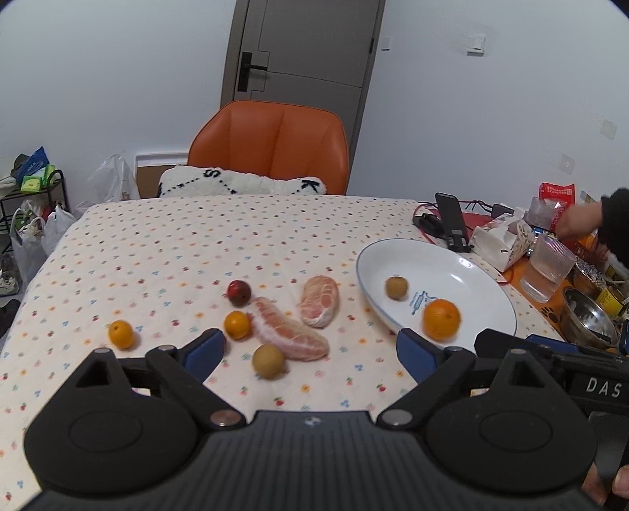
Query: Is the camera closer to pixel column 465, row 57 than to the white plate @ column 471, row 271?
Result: no
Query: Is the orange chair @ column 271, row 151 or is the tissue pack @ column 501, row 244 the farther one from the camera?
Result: My answer is the orange chair.
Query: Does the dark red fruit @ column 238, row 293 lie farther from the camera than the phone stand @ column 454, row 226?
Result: no
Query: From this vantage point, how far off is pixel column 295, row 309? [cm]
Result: Somewhere near 30.7 cm.
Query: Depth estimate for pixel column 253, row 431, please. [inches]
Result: I'd estimate 2.1 in.
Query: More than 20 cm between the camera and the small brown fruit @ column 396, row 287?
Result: yes
